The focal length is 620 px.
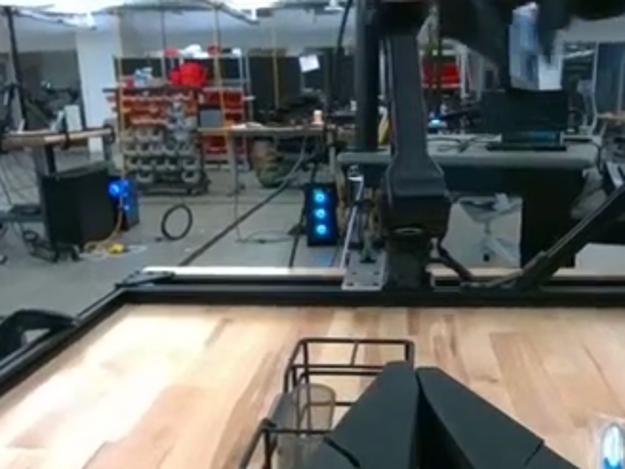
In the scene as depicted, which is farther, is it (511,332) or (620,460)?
(511,332)

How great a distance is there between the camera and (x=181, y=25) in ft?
14.979

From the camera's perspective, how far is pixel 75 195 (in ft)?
12.201

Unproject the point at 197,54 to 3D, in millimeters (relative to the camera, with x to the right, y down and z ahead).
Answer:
(-790, -1243, 4464)

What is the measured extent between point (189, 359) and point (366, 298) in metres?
0.257

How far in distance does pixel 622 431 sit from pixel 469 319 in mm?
285

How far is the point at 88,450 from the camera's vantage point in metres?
0.492

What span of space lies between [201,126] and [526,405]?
416.8cm

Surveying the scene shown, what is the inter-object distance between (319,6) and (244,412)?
4.277 metres

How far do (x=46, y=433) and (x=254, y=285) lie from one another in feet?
1.319

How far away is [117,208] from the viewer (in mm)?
3997

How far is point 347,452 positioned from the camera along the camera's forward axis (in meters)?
0.070

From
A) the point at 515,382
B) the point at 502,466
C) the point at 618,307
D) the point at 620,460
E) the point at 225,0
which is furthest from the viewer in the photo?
the point at 225,0

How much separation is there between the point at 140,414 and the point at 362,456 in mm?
519

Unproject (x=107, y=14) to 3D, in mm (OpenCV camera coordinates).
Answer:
(-1421, -1530, 4545)

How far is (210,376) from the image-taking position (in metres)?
0.619

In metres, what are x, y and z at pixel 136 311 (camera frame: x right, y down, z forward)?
(-0.232, 0.104, 0.830)

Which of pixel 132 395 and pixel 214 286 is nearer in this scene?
pixel 132 395

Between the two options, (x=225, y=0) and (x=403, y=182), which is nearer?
(x=403, y=182)

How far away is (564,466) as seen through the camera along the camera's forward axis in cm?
6.6

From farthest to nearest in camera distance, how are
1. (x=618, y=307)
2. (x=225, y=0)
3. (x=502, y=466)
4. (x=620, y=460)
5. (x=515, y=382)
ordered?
(x=225, y=0), (x=618, y=307), (x=515, y=382), (x=620, y=460), (x=502, y=466)

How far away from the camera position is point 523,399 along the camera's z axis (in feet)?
1.752

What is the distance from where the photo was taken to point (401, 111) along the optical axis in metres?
0.744
